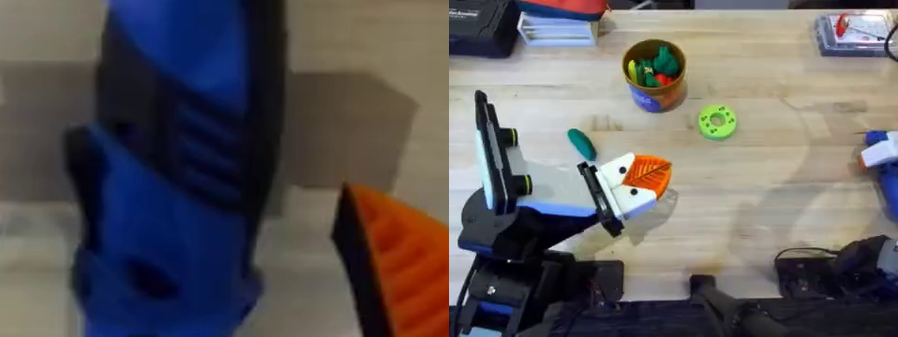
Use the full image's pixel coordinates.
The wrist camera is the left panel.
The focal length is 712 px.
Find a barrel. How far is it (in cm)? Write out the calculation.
Location: (168, 193)
Endpoints: (75, 186), (269, 199)
Size in pixels = √((269 - 75)² + (199 - 186)²) = 194 px
Actual size ≈ 5.2 cm
Depth = focal length × actual size / size in pixels = 712 × 5.2 / 194 = 19.1 cm
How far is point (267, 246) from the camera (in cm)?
23.8
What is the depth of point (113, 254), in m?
0.192
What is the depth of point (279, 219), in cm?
23.1
